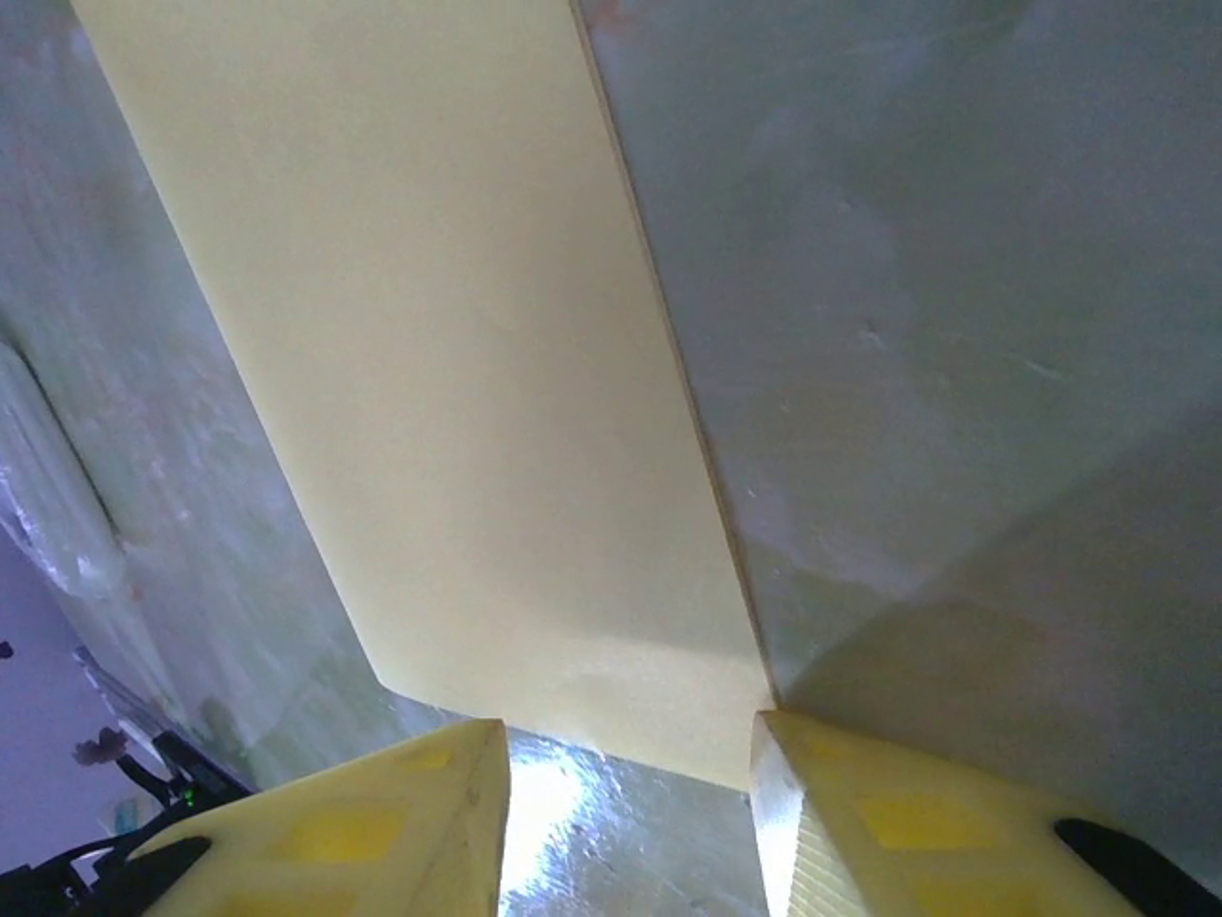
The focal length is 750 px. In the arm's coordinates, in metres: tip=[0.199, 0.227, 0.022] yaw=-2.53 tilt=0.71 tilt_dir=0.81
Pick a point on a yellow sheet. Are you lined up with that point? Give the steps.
Yellow sheet: pixel (388, 176)
Where the gripper would land if lowered straight down: (686, 691)
Error right in the image ≈ -0.045 m
Error up in the image ≈ 0.062 m
Image right, in the arm's axes = (cos(yaw), sin(yaw)) = (cos(-2.53), sin(-2.53)) = (-0.819, -0.574)
Image up, in the arm's axes = (-sin(yaw), cos(yaw)) = (0.574, -0.819)
Move = error right × image right + error up × image up = -0.045 × (-0.819, -0.574) + 0.062 × (0.574, -0.819) = (0.072, -0.025) m
Goal = tip + move = (0.199, 0.227) + (0.072, -0.025) = (0.271, 0.202) m
Length of the move = √(0.072² + (-0.025)²) = 0.076 m
Lined up (within 0.02 m)? 0.076 ≥ 0.02, so no
